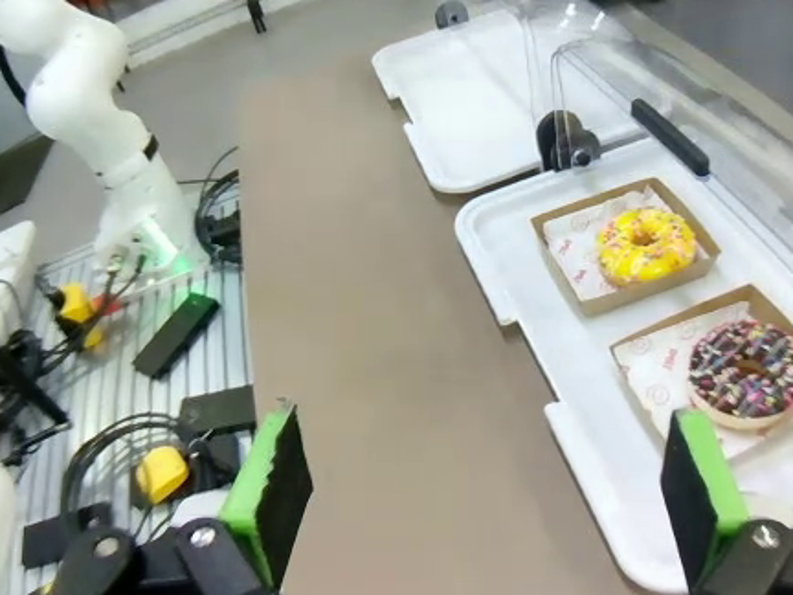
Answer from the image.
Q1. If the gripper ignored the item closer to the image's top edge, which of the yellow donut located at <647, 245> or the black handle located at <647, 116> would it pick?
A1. the yellow donut

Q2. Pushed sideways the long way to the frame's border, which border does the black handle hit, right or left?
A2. left

